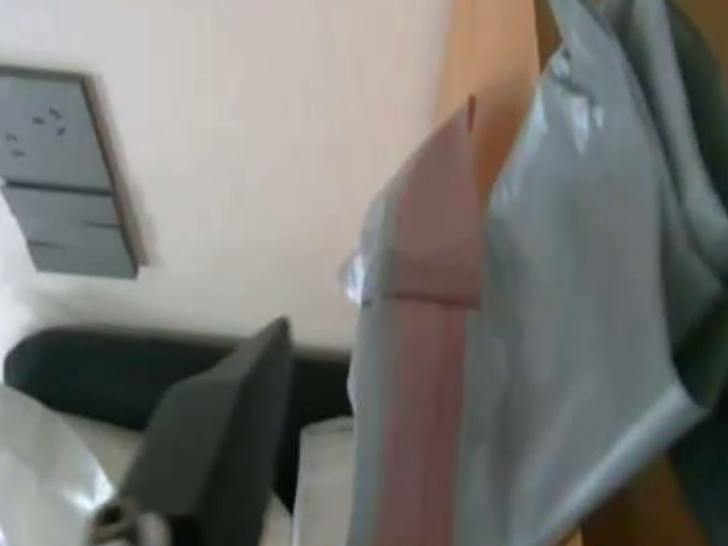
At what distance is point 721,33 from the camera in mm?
191

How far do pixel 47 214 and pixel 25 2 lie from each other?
0.547 feet

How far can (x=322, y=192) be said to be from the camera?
0.51 meters

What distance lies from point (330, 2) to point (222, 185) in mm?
159

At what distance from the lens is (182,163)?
497mm

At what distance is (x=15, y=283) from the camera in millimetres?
620

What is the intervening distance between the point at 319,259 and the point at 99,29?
0.21 meters

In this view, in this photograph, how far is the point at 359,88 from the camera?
17.15 inches

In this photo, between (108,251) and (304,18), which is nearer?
(304,18)

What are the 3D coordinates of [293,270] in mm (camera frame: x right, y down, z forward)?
(-59, -2, 573)

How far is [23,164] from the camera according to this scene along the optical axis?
511mm

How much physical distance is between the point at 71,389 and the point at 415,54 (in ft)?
1.45

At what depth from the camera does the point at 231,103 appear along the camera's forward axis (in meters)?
0.45

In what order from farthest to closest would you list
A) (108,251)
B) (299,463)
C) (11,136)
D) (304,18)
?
(299,463)
(108,251)
(11,136)
(304,18)

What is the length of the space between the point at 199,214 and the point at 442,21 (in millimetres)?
236

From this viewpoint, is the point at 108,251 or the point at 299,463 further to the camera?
the point at 299,463

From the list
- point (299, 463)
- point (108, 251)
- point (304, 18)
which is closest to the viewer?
point (304, 18)

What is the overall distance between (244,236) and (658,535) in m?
0.45

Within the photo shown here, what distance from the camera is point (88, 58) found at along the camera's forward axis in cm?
43.9

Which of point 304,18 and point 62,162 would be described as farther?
point 62,162

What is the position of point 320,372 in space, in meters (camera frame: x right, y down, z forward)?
(-0.042, 0.075, 0.672)

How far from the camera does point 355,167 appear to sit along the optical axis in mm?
485

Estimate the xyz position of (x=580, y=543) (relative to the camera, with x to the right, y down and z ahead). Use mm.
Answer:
(41, 38, 122)
